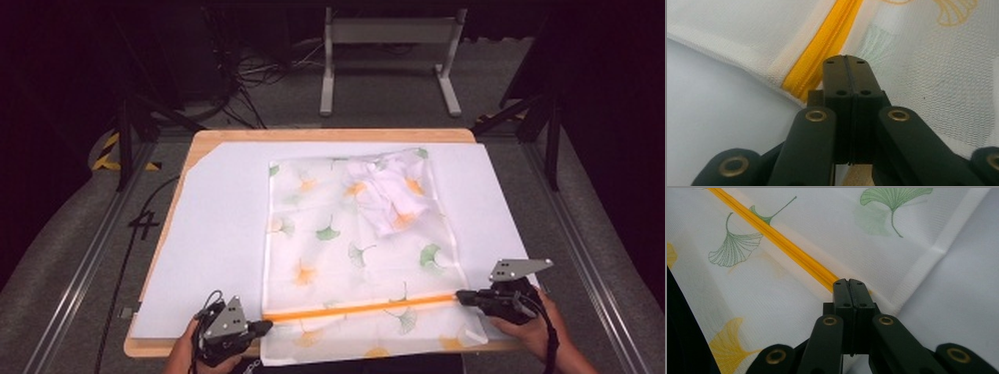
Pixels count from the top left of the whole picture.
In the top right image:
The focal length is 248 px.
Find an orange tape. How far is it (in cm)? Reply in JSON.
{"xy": [842, 17], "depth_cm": 12.5}
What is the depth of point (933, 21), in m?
0.131
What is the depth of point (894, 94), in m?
0.115
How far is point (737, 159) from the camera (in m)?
0.063
